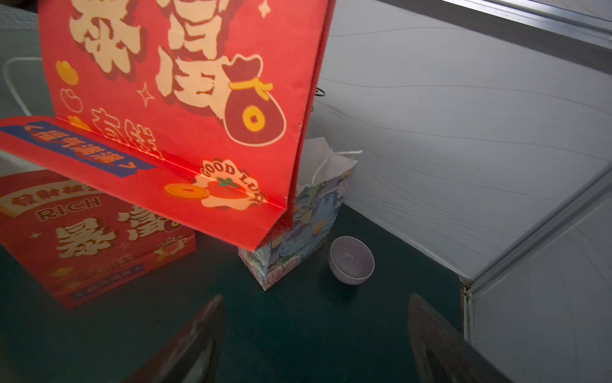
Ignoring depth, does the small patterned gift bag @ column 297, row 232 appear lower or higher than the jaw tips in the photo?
higher
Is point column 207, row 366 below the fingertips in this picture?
yes
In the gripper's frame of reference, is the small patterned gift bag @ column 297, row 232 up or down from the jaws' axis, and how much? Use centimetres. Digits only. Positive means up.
-19
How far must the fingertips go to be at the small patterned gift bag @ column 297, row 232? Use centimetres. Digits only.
35
